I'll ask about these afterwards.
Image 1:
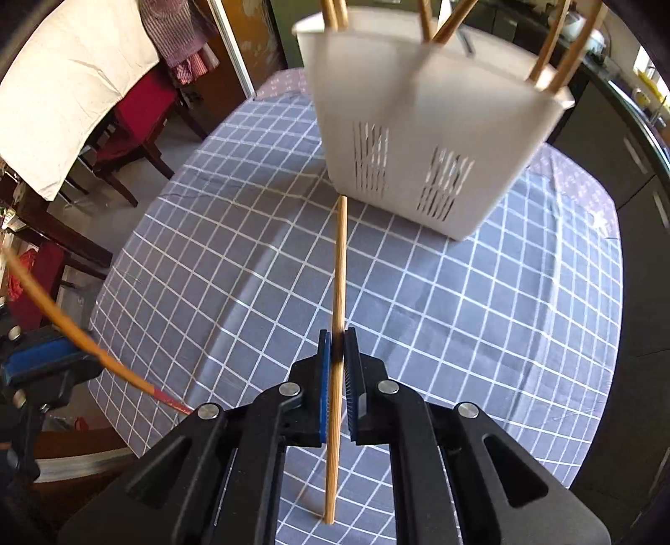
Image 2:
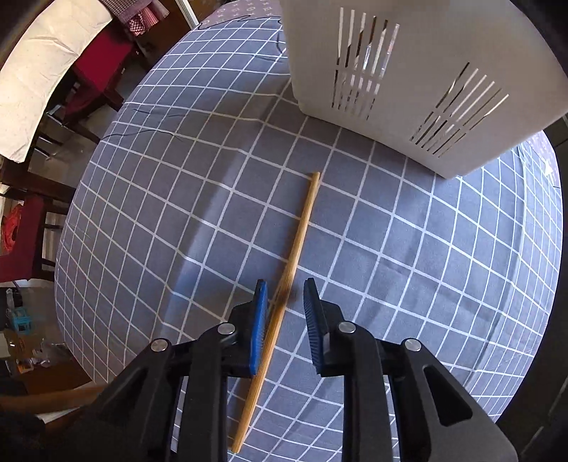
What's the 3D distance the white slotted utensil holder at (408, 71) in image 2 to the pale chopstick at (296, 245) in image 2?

11.3 centimetres

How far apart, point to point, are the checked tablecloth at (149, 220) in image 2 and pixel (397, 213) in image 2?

18.1 centimetres

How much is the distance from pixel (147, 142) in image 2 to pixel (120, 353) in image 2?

20.1 centimetres

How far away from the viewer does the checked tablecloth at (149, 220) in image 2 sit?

15.0 centimetres

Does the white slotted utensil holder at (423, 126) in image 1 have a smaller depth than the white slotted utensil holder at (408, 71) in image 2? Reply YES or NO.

NO

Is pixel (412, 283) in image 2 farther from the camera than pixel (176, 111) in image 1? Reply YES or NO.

NO

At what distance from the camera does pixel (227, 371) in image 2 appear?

6.2 centimetres

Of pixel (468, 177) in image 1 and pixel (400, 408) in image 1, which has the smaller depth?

Pixel (400, 408) in image 1

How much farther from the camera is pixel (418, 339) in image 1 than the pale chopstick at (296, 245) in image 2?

4.6 centimetres

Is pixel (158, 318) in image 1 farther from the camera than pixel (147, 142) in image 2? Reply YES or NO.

YES

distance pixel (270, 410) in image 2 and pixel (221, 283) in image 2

10.4 centimetres

